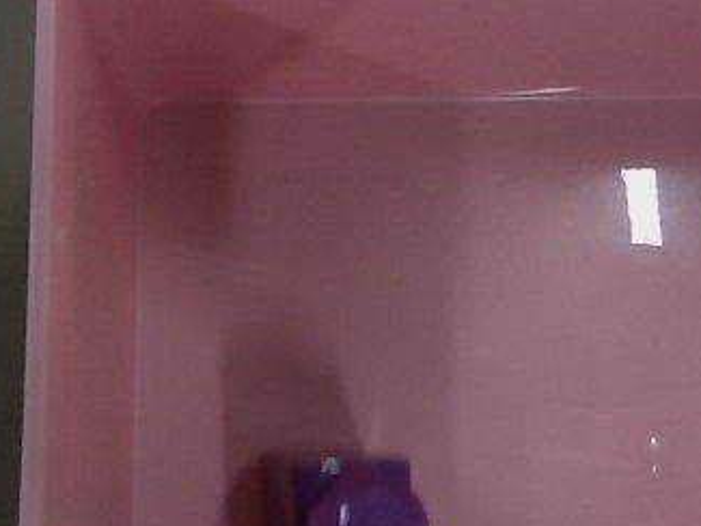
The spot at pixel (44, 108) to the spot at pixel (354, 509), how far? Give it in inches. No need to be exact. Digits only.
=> 5
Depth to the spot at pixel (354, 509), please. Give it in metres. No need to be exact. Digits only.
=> 0.26
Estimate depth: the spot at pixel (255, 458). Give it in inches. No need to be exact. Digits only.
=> 11
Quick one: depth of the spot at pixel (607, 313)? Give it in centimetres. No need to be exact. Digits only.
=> 30
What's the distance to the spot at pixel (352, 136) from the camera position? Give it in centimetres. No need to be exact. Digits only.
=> 30
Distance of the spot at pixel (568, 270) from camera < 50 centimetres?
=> Yes.
